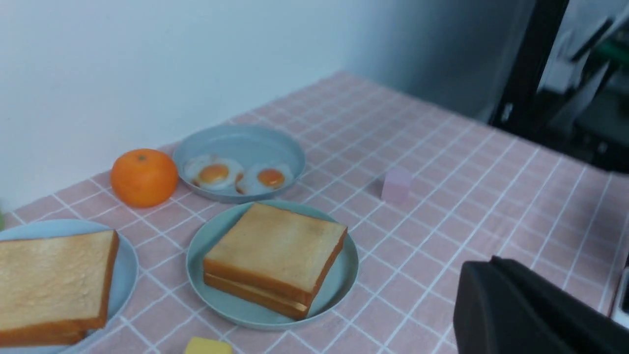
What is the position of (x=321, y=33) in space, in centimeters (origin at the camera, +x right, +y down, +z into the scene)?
(0.8, -28.7, 85.3)

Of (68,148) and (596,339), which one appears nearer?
(596,339)

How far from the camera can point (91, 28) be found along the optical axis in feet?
1.70

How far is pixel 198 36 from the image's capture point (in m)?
0.64

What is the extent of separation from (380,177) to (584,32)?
0.86 meters

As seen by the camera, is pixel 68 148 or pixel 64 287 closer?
pixel 64 287

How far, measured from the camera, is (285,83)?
2.772ft

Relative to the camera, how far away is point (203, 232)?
0.53 meters

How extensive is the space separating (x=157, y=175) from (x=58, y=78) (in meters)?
0.16

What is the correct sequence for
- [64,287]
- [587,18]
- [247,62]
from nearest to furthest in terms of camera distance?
1. [64,287]
2. [247,62]
3. [587,18]

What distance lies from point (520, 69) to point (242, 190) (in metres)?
0.95

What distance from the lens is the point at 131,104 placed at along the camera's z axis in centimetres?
61.2

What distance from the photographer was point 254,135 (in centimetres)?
72.3

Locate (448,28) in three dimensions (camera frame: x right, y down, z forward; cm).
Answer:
(37.9, -44.5, 128.7)

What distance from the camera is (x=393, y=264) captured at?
21.74 inches

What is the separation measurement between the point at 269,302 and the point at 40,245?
23.4 cm

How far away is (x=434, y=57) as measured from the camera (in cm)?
131.0

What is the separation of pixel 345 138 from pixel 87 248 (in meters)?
0.46

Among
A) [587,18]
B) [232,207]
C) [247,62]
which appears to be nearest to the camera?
[232,207]

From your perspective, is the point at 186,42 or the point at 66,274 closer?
the point at 66,274

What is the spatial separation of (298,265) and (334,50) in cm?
58.7

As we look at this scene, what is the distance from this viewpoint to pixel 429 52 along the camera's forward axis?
127.1 centimetres

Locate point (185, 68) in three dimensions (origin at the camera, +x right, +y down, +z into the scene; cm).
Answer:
(-19.4, -16.7, 65.1)
